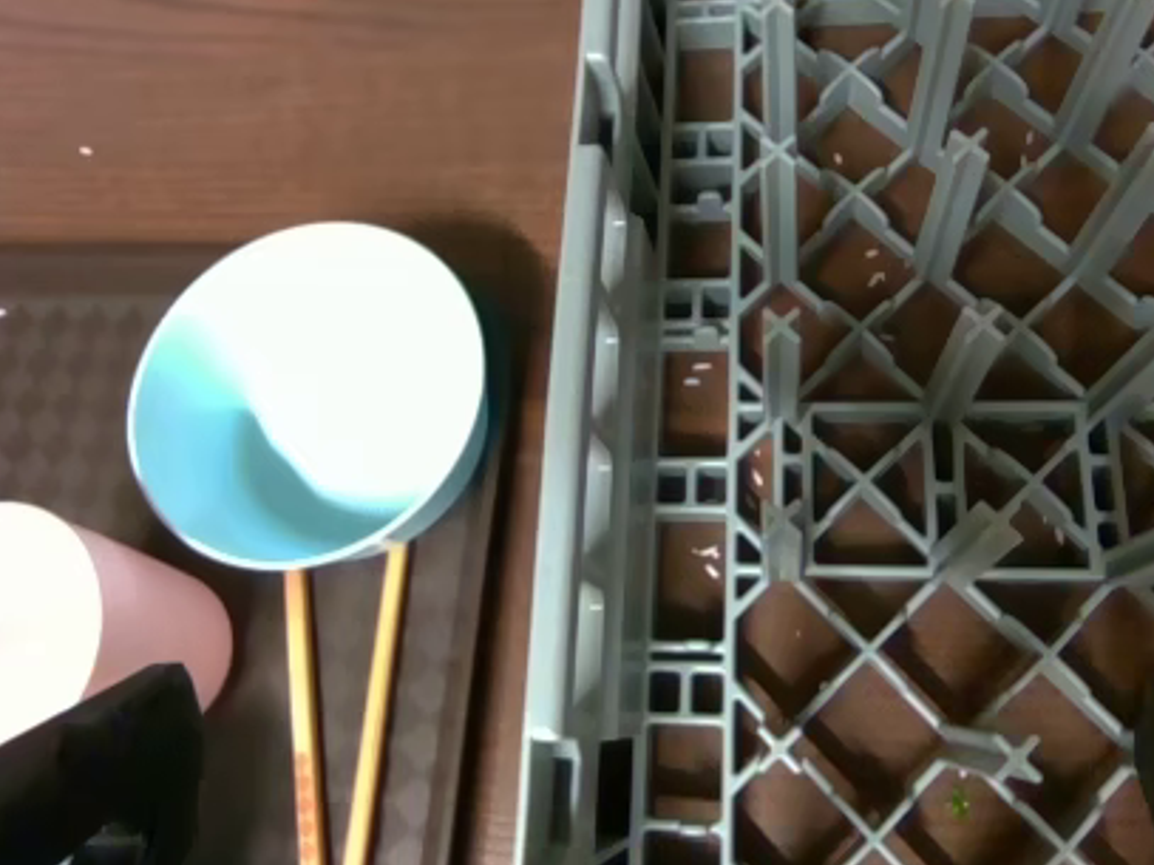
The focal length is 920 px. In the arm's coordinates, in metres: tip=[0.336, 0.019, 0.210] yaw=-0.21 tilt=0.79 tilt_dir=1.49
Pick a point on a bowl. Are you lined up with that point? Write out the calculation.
Bowl: pixel (304, 406)
Going straight down, the gripper lands at: (758, 742)
Error right in the image ≈ -0.165 m
Error up in the image ≈ 0.115 m
Image right, in the arm's axes = (cos(yaw), sin(yaw)) = (cos(-0.21), sin(-0.21)) = (0.978, -0.208)
Image up, in the arm's axes = (-sin(yaw), cos(yaw)) = (0.208, 0.978)
Move = error right × image right + error up × image up = -0.165 × (0.978, -0.208) + 0.115 × (0.208, 0.978) = (-0.137, 0.147) m
Goal = tip + move = (0.336, 0.019) + (-0.137, 0.147) = (0.199, 0.166) m
Distance to move = √((-0.137)² + 0.147²) = 0.201 m
Lined up (within 0.02 m)? 0.201 ≥ 0.02, so no
